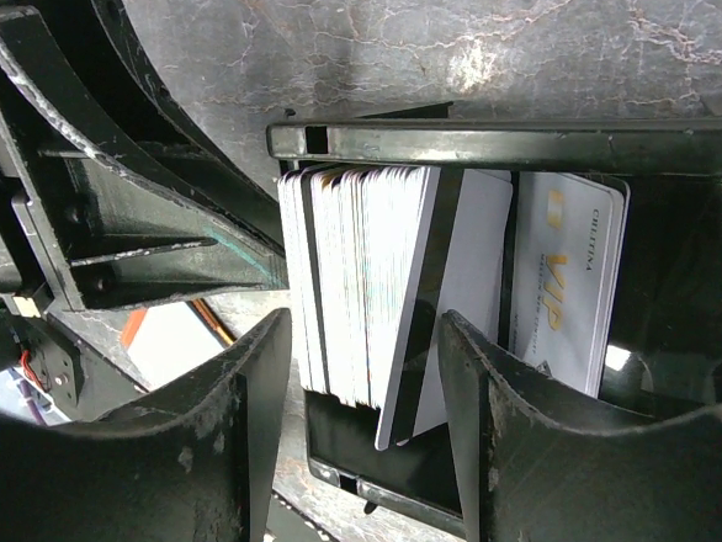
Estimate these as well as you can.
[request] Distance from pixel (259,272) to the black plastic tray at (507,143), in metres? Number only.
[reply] 0.113
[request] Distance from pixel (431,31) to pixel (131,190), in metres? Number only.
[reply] 0.120
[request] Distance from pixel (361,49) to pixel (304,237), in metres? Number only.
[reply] 0.084
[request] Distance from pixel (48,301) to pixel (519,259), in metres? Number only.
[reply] 0.170
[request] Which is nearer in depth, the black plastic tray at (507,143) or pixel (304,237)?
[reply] black plastic tray at (507,143)
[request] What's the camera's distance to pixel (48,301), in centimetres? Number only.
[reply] 17.3
